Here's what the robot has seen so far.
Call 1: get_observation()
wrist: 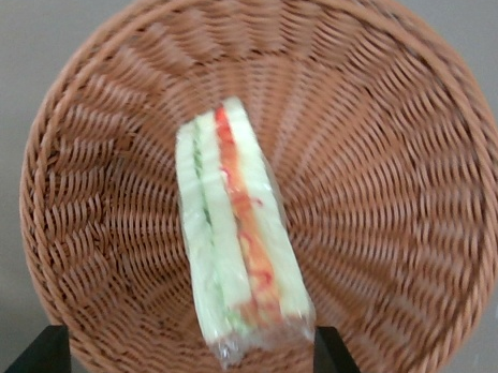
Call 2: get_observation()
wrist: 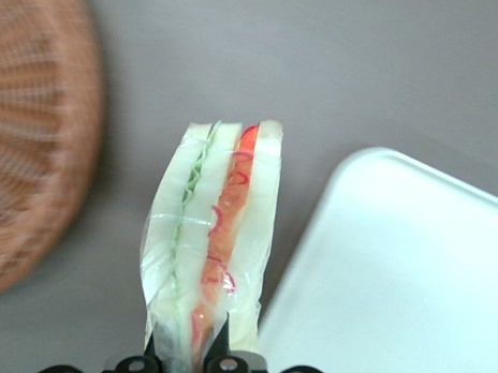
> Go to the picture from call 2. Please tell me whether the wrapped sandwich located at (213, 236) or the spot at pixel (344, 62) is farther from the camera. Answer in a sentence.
When the wrapped sandwich located at (213, 236) and the spot at pixel (344, 62) are compared by camera distance, the farther is the spot at pixel (344, 62).
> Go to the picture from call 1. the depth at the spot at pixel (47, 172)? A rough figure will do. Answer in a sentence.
The camera sees the spot at pixel (47, 172) at a depth of 25 centimetres.
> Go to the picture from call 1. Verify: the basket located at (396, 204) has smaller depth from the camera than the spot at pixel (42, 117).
no
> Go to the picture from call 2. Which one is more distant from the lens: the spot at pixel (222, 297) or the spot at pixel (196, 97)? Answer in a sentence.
Measured from the camera, the farther of the spot at pixel (222, 297) and the spot at pixel (196, 97) is the spot at pixel (196, 97).
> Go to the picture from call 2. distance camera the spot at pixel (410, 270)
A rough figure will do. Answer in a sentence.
The distance between the lens and the spot at pixel (410, 270) is 32 centimetres.
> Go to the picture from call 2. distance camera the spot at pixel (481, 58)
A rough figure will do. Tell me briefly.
The depth of the spot at pixel (481, 58) is 29 centimetres.
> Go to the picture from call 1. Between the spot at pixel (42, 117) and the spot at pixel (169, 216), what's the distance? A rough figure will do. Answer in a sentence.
The estimated distance from the spot at pixel (169, 216) to the spot at pixel (42, 117) is 10 centimetres.
